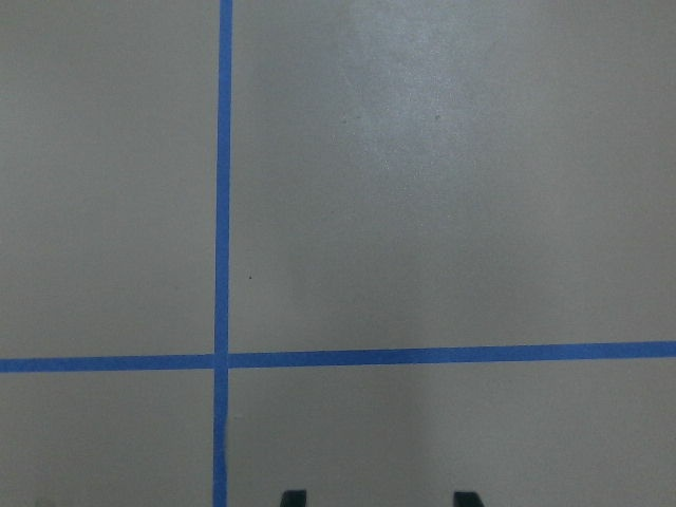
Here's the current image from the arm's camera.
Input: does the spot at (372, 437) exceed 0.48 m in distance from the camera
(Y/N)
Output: N
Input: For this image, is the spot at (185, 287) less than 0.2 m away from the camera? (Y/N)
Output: N
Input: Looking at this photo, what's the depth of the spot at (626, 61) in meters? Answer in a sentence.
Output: The distance between the lens and the spot at (626, 61) is 0.336 m.
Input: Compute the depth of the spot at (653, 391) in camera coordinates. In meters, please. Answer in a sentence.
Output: Along the camera's viewing axis, the spot at (653, 391) is 0.308 m out.
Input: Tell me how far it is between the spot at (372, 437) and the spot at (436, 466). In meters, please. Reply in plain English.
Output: Straight-line distance, the spot at (372, 437) to the spot at (436, 466): 0.045 m.
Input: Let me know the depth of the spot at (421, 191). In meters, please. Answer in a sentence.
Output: In this image, the depth of the spot at (421, 191) is roughly 0.340 m.
